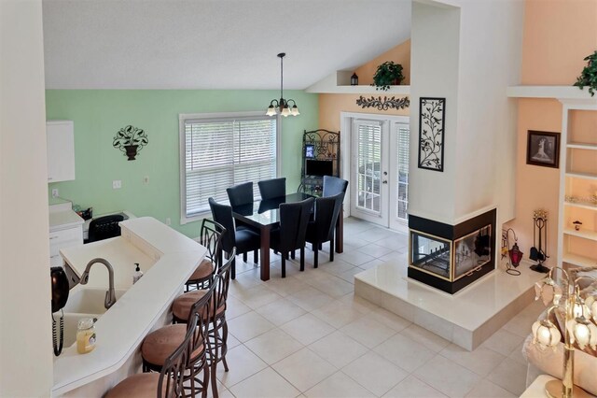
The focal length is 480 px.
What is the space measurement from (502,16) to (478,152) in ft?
4.89

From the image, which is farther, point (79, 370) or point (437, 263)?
point (437, 263)

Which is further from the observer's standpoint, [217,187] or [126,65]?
[217,187]

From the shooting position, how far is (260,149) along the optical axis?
806 centimetres

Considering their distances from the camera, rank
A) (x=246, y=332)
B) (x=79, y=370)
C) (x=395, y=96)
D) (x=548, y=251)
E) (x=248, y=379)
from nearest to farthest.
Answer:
(x=79, y=370) → (x=248, y=379) → (x=246, y=332) → (x=548, y=251) → (x=395, y=96)

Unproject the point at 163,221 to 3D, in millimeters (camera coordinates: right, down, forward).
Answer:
(-1978, 335, 7004)

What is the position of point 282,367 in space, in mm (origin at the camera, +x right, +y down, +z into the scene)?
(-140, 1441, 4086)

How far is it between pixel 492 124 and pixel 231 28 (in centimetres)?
300

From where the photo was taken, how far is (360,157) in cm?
834

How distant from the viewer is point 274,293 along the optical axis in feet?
18.3

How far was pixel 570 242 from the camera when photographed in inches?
213

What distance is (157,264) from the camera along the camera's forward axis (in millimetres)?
3498

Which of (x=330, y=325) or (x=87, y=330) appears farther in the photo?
(x=330, y=325)

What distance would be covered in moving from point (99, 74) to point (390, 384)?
15.1 ft

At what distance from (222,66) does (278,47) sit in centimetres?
80

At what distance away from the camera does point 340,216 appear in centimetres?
666

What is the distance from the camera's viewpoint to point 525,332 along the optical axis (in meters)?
4.63

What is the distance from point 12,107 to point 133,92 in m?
5.37

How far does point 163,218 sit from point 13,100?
577 cm

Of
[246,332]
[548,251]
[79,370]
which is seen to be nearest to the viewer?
[79,370]

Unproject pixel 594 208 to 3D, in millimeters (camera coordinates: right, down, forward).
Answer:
(3044, 101, 4906)

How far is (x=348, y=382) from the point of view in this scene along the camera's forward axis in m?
3.88

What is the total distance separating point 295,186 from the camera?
8641 millimetres
